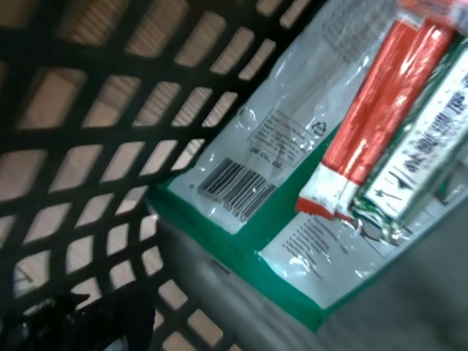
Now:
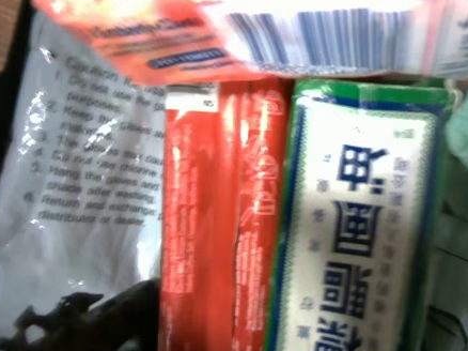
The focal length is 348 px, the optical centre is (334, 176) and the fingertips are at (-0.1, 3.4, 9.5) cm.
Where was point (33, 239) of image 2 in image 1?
[315, 45]
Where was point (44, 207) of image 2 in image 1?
[326, 33]
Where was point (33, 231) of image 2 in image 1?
[317, 42]
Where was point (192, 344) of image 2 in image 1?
[360, 125]
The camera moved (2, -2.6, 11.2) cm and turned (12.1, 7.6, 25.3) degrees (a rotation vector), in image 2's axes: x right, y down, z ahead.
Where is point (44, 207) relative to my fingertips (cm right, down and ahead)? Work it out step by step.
Match in image 1: (326, 33)
Lens distortion: small
Corrected for the turn = (326, 33) rotated by (-12.1, -7.6, -25.3) degrees = (240, 135)
Disparity in x = 240 − 44 = 196 px
Pixels from centre = 240 − 334 = -94 px
Depth = (focal length × move right − pixels from centre × move ahead) / disparity = (348 × 2 − (-94) × 11.2) / 196 = (696 − (-1052.8)) / 196 = 1748.8 / 196 = 8.9 cm
Right of the camera ≈ -7.6 cm
Down from the camera ≈ 0.8 cm
Offset = (right, down, depth) − fingertips = (-7.6, 0.8, 8.9) − (-0.1, 3.4, 9.5) = (-7.5, -2.6, -0.6) cm
Between the fingers? no
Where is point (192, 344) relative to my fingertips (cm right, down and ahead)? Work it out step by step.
Match in image 1: (360, 125)
Lens distortion: small
Corrected for the turn = (360, 125) rotated by (-12.1, -7.6, -25.3) degrees = (307, 201)
Disparity in y = 201 − 344 = -143 px
Pixels from centre = 201 − 176 = 25 px
Depth = (focal length × move down − pixels from centre × move ahead) / disparity = (348 × (-2.6) − 25 × 11.2) / (-143) = (-904.8 − 280) / (-143) = -1184.8 / (-143) = 8.3 cm
Right of the camera = (x − centre x) × depth / focal length = (192 − 334) × 8.3 / 348 = -3.4 cm
Down from the camera = (y − centre y) × depth / focal length = (344 − 176) × 8.3 / 348 = 4.0 cm
Offset = (right, down, depth) − fingertips = (-3.4, 4.0, 8.3) − (-0.1, 3.4, 9.5) = (-3.3, 0.6, -1.2) cm
Between the fingers? maybe
